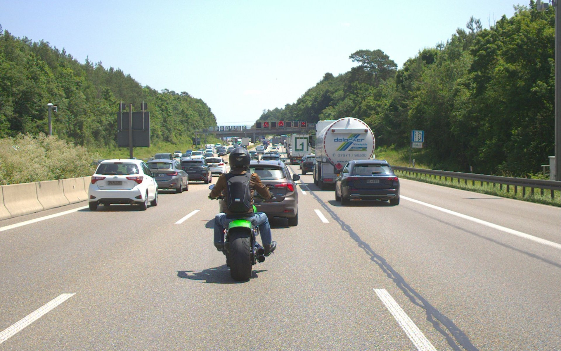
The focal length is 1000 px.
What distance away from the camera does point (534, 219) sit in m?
24.7

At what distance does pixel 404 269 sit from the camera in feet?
45.3

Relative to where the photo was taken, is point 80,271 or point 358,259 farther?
point 358,259

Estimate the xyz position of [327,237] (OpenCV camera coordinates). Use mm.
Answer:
(948, 1247, 19364)

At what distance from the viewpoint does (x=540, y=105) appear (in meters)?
69.2

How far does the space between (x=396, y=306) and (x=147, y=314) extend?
2537 millimetres

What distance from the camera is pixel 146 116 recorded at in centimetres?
5664

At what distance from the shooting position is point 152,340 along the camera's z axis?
8413 mm

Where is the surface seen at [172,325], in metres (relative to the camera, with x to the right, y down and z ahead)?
(-0.97, 1.40, 9.16)

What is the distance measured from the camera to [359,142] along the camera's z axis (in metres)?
45.6

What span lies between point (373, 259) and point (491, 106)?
215 feet

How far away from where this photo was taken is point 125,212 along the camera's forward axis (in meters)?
27.4

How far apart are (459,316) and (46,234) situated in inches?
473

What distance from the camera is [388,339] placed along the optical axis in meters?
8.52

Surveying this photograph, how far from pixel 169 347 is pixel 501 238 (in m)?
12.2

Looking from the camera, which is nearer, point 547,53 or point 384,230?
point 384,230

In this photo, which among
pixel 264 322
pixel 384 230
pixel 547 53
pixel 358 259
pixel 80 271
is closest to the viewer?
pixel 264 322

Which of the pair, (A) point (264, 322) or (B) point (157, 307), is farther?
(B) point (157, 307)

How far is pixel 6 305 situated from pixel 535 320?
17.3 feet

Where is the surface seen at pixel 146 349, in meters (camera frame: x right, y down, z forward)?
(-1.06, 1.41, 8.04)

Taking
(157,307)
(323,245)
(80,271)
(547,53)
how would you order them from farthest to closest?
1. (547,53)
2. (323,245)
3. (80,271)
4. (157,307)

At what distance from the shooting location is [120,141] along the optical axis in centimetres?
5716

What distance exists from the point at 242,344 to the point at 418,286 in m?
4.19
